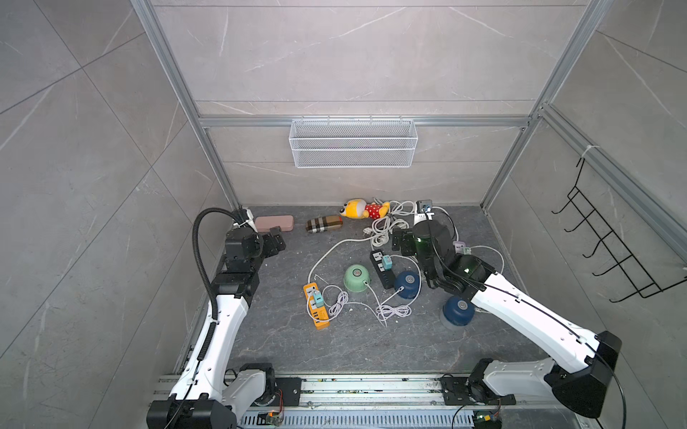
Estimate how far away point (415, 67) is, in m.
0.823
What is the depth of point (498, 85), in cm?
87.3
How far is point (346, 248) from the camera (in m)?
1.079
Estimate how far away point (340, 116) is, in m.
0.925
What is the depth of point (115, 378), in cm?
63.3
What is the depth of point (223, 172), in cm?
110.5
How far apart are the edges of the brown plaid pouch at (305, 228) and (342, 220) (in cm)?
16.1
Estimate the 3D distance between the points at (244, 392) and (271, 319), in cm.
35.9
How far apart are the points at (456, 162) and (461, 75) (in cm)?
34.6
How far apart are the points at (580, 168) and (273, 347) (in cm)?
106.7
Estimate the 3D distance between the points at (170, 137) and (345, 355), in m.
0.872
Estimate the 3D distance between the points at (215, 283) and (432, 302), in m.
0.712
